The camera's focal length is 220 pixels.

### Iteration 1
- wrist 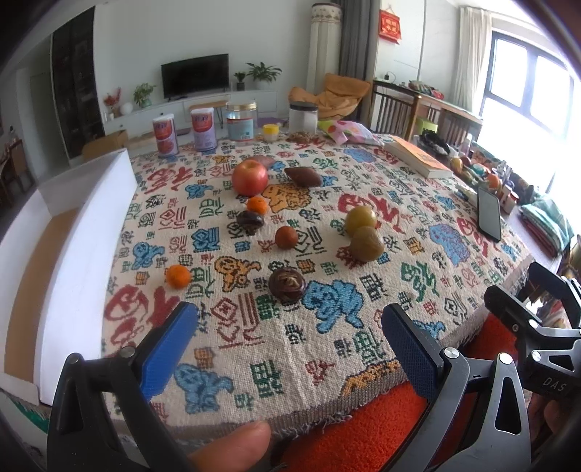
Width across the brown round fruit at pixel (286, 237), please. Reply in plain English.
The estimated width of the brown round fruit at pixel (286, 237) is 3 cm.
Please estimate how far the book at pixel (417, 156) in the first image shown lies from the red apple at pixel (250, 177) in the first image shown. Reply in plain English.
Measured point to point, the book at pixel (417, 156) in the first image shown and the red apple at pixel (250, 177) in the first image shown are 49 cm apart.

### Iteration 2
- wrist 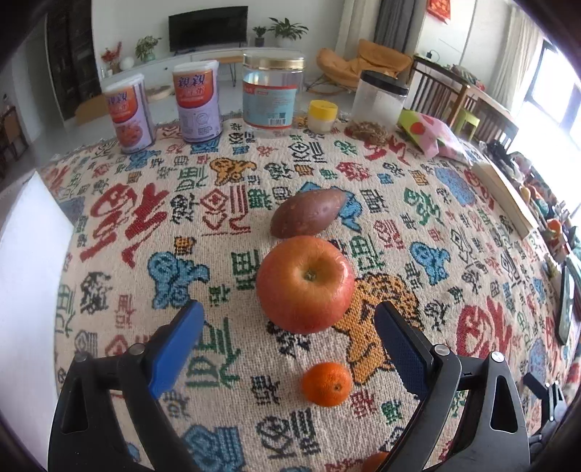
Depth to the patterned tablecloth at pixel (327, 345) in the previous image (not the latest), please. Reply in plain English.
From where the picture was taken, the patterned tablecloth at pixel (327, 345) in the previous image (not the latest) is about 21 cm away.
